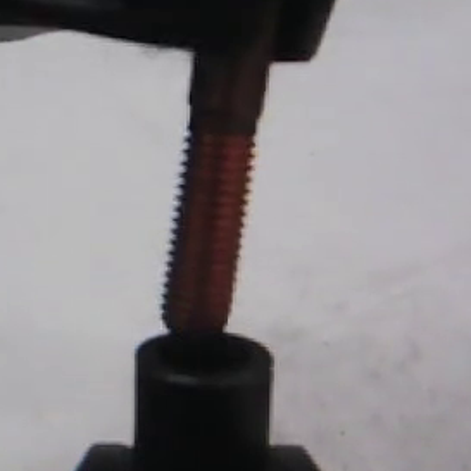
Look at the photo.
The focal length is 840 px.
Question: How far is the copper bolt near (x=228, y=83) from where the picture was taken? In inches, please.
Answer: Roughly 4.0 inches

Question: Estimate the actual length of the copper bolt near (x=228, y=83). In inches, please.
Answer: Roughly 1.4 inches

